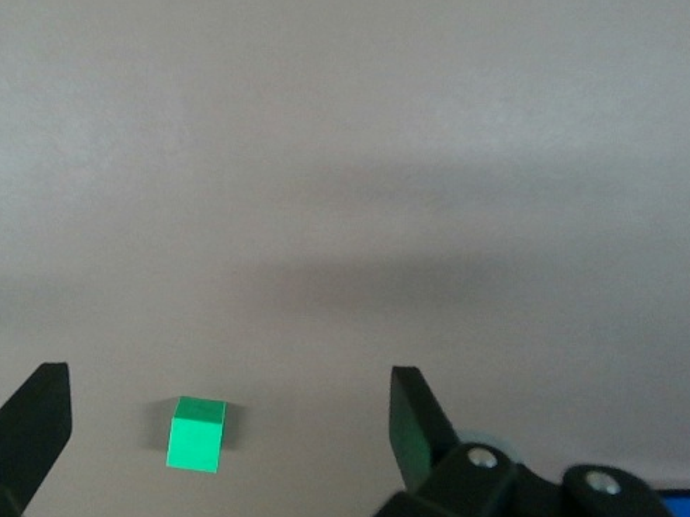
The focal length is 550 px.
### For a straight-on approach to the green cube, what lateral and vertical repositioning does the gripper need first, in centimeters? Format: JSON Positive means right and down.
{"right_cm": -3.6, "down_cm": 11.1}

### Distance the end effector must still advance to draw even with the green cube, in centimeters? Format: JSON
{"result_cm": 19.1}

